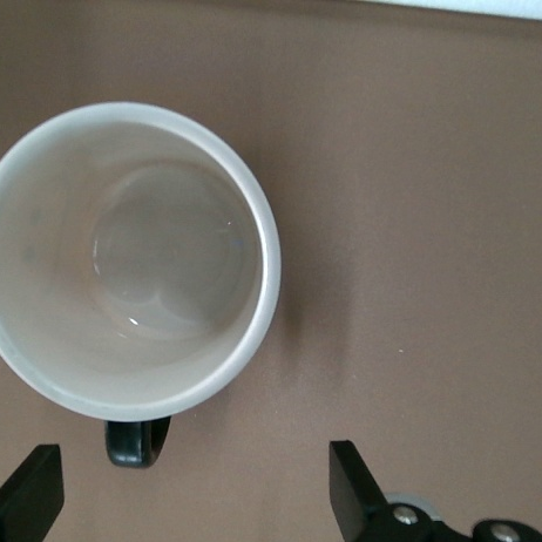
[request] Quick one: is the mug under 60 millimetres wide? Write 1 for yes and 0 for no.
[reply] 0
[request] At what distance from the camera does the mug appear?
[reply] 221 millimetres or so.
